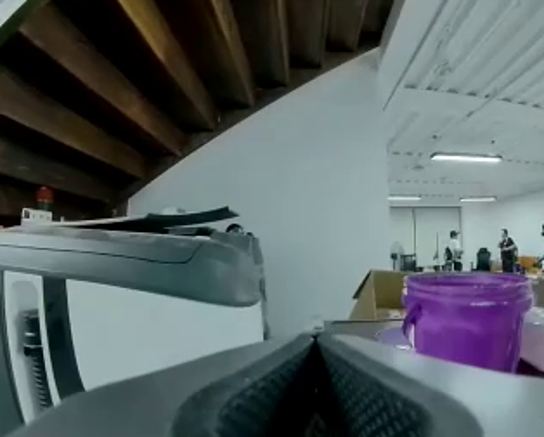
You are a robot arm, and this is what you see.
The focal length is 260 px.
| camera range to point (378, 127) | 1667 mm |
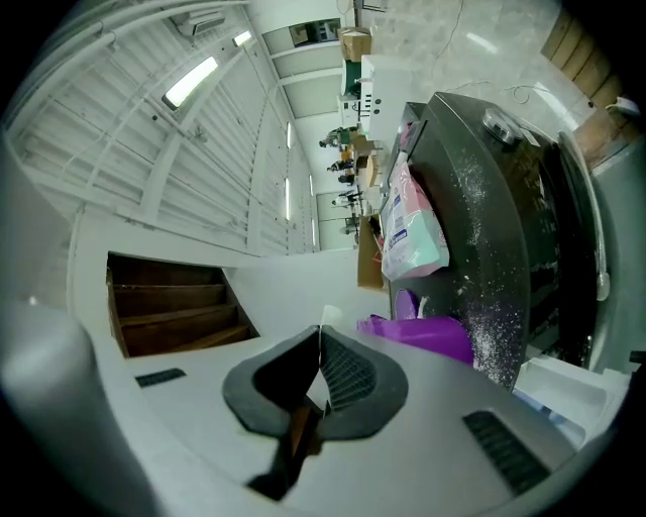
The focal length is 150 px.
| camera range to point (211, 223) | 1682 mm |
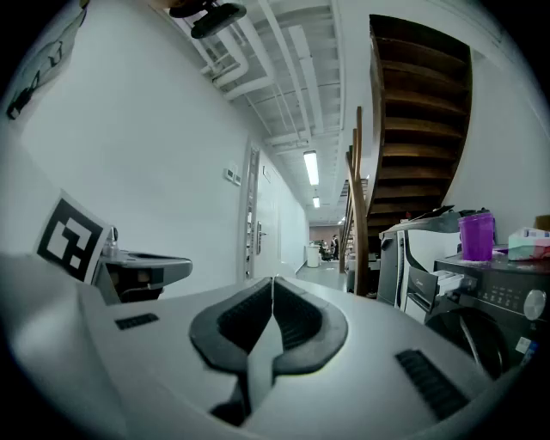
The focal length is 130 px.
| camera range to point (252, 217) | 1294 mm |
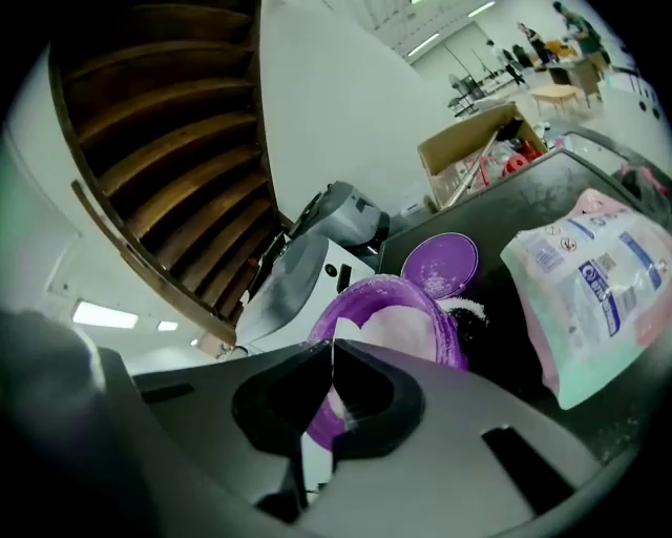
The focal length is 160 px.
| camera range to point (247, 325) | 483 mm |
